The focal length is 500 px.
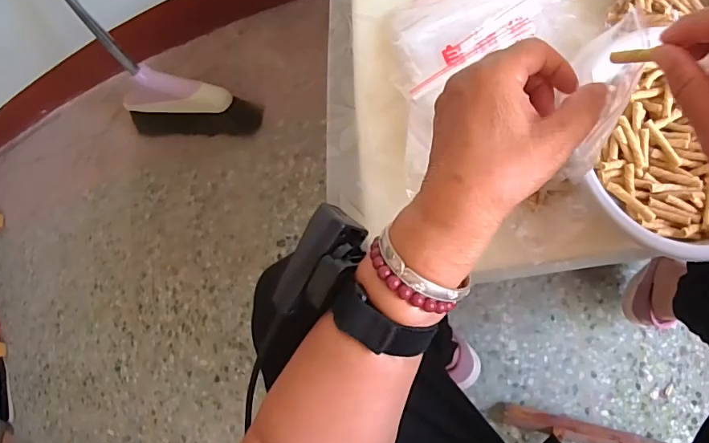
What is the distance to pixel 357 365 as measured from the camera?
0.273 meters

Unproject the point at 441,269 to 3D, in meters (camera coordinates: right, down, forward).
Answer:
(0.046, 0.025, 0.256)

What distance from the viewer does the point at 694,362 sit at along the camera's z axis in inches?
26.59

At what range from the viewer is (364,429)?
285 millimetres

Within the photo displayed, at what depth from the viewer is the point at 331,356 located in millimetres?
281

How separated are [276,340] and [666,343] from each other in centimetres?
71.1

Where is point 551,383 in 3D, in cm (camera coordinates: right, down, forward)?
(32.6, 27.5, 75.6)

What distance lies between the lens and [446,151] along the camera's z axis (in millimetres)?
255

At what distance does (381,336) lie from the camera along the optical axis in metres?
0.266

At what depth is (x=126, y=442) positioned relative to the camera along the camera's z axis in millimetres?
1035

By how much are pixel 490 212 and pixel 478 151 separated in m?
0.031

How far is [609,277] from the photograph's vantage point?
2.484ft

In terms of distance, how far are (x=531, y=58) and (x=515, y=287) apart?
628 millimetres

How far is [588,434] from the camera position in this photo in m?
0.693

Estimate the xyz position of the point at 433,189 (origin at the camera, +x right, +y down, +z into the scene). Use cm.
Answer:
(4.1, -1.7, 25.6)
